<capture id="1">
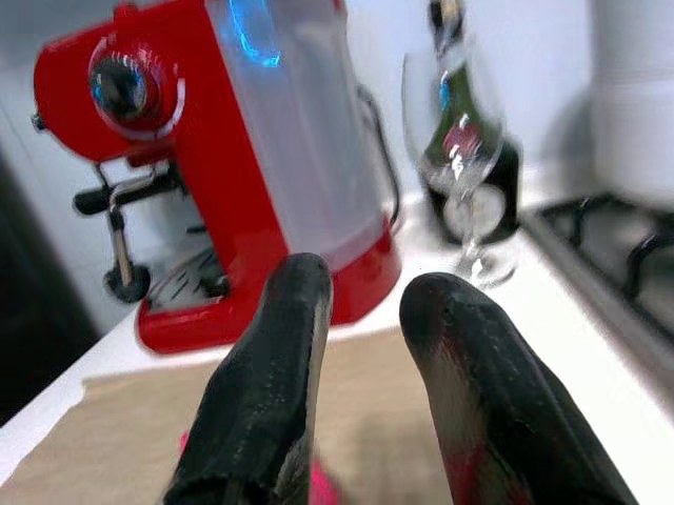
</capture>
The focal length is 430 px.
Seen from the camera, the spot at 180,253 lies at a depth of 0.60 m.
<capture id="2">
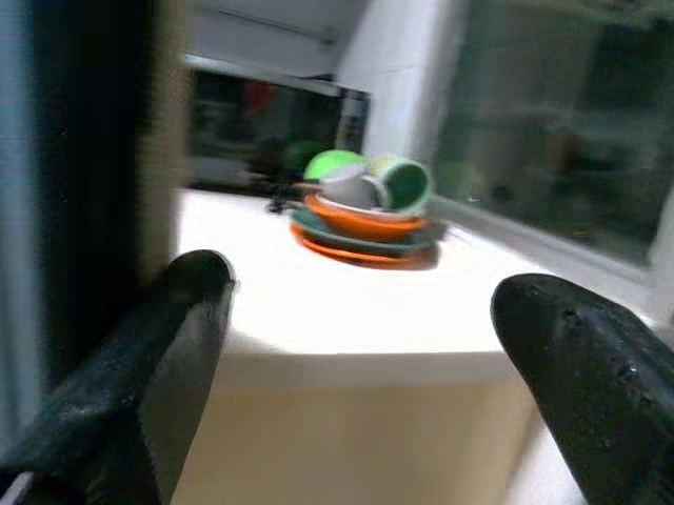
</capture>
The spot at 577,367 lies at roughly 0.07 m from the camera.
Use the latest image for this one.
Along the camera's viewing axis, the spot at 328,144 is 0.96 m out.
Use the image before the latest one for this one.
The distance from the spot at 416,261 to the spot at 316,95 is 0.21 m.
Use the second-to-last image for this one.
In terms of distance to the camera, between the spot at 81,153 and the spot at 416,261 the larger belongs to the spot at 416,261.
